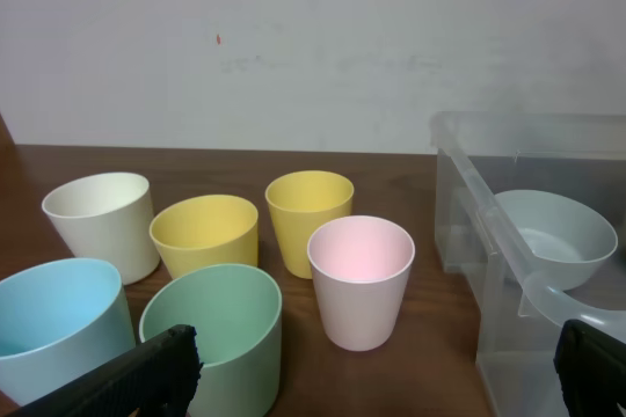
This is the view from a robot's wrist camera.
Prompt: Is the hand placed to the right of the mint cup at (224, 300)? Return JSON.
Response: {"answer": true}

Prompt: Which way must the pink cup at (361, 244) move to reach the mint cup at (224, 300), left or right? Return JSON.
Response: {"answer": "left"}

